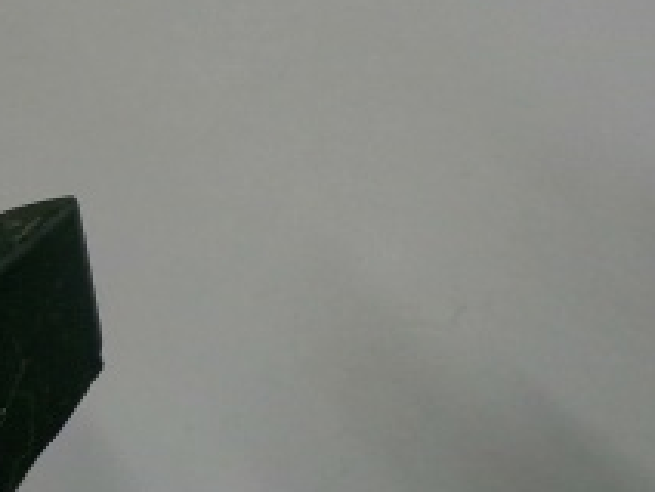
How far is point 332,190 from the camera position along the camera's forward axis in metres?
0.18

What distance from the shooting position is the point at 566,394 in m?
0.14

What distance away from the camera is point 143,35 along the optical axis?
0.24m

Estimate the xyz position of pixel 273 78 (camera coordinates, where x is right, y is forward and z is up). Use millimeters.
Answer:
(-17, 213, 53)

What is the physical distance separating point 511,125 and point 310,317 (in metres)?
0.08

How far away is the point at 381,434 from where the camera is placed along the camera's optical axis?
142mm

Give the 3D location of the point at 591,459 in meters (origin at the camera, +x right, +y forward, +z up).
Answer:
(0.053, 0.130, -0.042)

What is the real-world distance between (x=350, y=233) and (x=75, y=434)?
0.08 m

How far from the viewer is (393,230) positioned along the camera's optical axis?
171mm

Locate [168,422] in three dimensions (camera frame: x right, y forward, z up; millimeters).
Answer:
(-35, 153, -39)

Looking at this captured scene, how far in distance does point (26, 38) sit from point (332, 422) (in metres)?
0.19

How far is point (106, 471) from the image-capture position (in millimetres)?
149

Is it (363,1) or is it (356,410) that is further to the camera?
(363,1)

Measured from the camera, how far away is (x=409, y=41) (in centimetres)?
21.2

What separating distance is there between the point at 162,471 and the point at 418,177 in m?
0.10

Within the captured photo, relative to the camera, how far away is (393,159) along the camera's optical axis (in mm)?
185

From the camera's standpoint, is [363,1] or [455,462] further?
[363,1]

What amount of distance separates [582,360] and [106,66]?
0.18m

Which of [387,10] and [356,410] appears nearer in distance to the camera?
[356,410]

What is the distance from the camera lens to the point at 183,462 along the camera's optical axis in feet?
0.48

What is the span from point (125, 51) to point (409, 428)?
0.16m

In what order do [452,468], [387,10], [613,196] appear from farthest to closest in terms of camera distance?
[387,10] > [613,196] > [452,468]

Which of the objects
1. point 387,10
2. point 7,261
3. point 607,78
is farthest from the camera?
point 387,10
